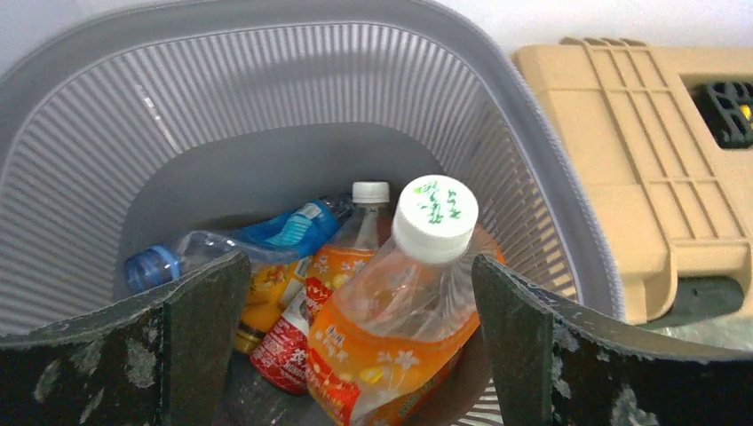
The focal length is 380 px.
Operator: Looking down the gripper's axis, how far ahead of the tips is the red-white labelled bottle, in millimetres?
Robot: 34 mm
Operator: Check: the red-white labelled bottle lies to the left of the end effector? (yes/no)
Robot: yes
